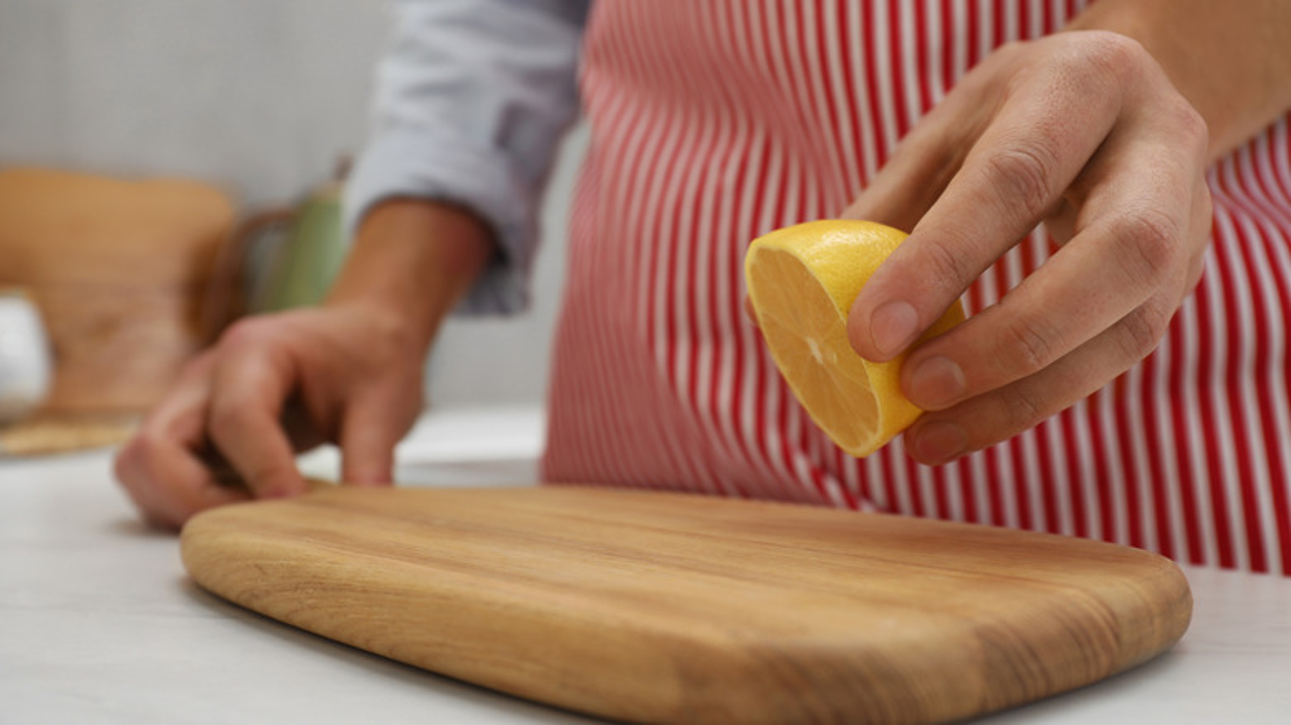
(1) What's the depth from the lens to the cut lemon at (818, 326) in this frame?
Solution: Approximately 55.0 cm
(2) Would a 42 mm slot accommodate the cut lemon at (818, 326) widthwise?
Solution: No
